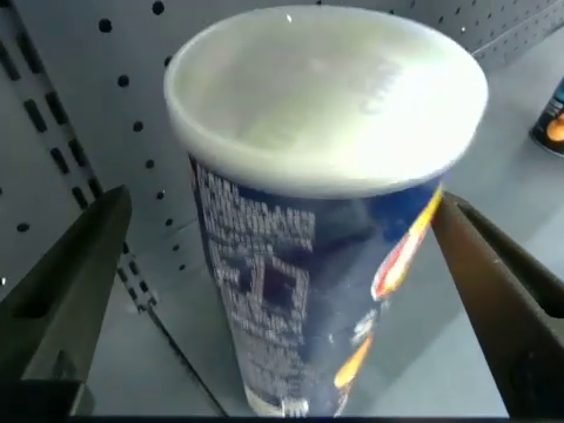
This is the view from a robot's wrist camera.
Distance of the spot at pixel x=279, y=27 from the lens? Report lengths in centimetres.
Looks like 9.8 cm.
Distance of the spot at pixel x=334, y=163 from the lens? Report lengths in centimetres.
Looks like 7.1 cm.
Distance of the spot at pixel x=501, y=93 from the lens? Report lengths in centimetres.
Looks like 47.4 cm.
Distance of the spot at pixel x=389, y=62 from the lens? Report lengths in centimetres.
Looks like 9.0 cm.
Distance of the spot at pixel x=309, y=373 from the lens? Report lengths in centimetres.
Looks like 13.9 cm.
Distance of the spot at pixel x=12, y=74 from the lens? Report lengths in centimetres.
Looks like 15.2 cm.
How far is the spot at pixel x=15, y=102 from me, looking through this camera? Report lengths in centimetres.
Roughly 15.8 cm.
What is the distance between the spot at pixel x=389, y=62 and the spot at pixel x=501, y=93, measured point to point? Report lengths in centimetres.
roughly 46.1 cm
